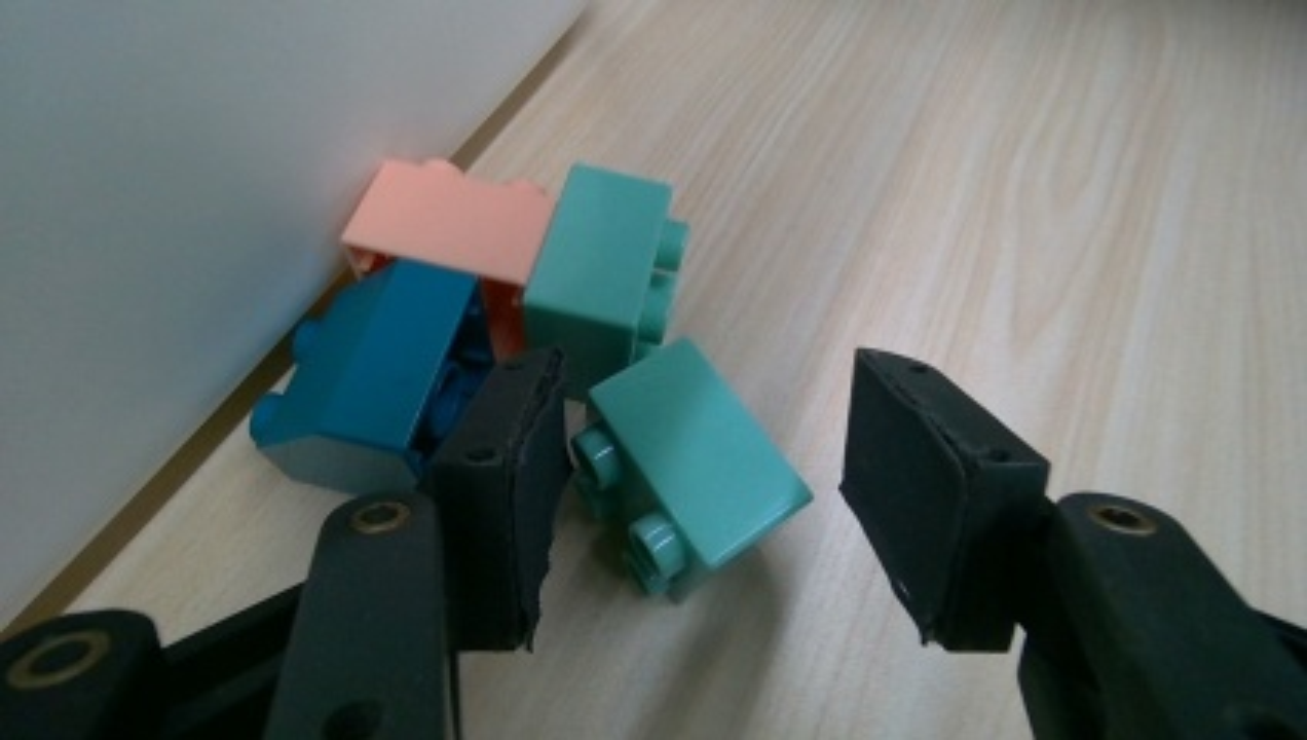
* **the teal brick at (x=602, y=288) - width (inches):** 1.0
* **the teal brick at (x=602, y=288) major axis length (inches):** 1.6
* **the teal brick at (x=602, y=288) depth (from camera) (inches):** 4.3
